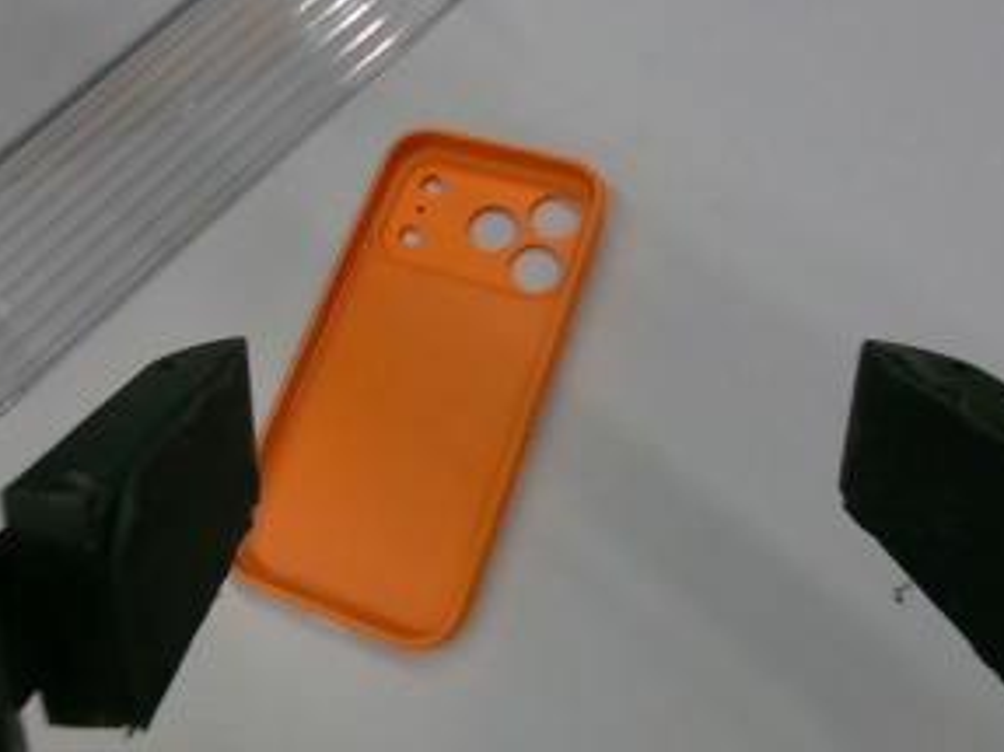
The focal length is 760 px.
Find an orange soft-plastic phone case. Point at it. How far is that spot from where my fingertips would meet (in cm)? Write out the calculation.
Where the fingertips would meet: pixel (541, 375), depth ≈ 11.2 cm
Orange soft-plastic phone case: pixel (414, 386), depth ≈ 23.4 cm
Ahead = object depth - fingertip depth = 23.4 - 11.2 = 12.2 cm
Right of the fingertips ≈ -2.9 cm
Down from the fingertips ≈ 1.1 cm
Distance = √(ahead² + right² + down²) = √(12.2² + (-2.9)² + 1.1²) = 12.6 cm
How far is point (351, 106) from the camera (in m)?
0.279
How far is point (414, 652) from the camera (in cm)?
20.6
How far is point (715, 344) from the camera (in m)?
0.227
